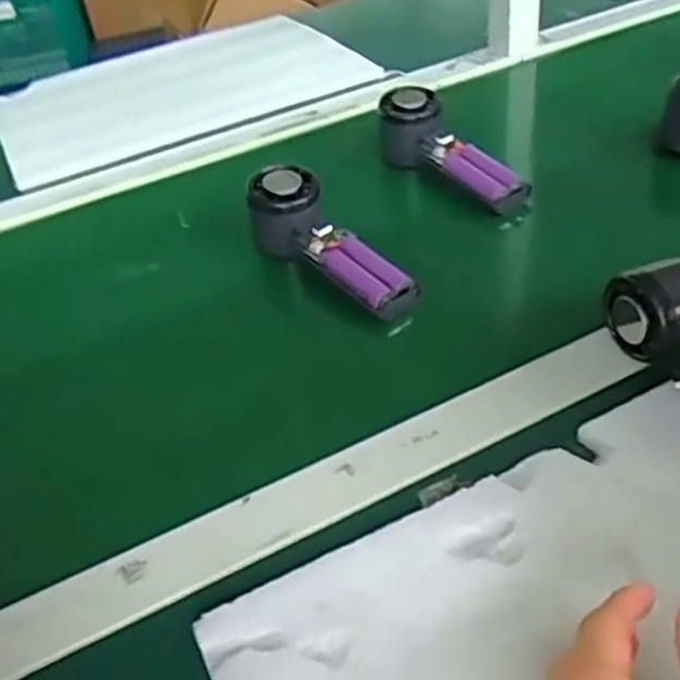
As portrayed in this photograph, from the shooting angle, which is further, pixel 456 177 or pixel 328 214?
pixel 328 214

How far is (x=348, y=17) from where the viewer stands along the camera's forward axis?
1.207 meters

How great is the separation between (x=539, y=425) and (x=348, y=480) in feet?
0.370

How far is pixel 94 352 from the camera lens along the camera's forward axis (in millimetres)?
639

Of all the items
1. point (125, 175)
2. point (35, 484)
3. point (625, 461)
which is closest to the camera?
point (625, 461)

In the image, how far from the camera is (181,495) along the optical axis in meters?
0.653

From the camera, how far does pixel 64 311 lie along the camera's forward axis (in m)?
0.636

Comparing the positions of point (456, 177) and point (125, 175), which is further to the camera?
point (125, 175)

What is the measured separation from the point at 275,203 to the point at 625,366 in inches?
10.80

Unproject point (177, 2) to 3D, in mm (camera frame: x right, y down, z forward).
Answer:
(-337, -696, 1559)

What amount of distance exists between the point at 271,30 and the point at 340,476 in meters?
0.728

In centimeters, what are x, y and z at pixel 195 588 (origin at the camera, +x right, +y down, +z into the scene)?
(-7.3, 12.5, 38.7)

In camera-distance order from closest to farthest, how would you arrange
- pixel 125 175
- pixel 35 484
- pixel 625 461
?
pixel 625 461, pixel 35 484, pixel 125 175

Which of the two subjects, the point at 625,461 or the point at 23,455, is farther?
the point at 23,455

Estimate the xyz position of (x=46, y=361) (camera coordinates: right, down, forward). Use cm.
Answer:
(-24.4, 1.7, 63.4)

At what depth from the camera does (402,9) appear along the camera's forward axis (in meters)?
1.169

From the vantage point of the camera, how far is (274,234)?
58.0 centimetres

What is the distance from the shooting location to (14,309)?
0.641 meters

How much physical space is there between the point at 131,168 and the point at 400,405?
0.350 metres

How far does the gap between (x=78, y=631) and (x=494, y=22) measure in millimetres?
737

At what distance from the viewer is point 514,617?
1.128 ft

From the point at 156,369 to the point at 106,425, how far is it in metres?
0.062

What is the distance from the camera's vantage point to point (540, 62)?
0.853 m
